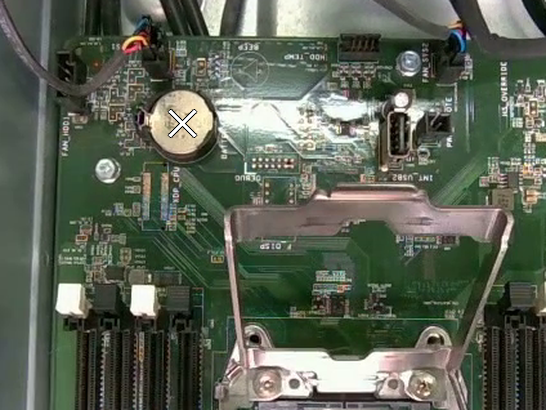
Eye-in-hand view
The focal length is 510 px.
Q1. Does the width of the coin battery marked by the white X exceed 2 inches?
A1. no

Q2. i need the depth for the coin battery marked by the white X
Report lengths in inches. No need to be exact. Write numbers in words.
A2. six inches

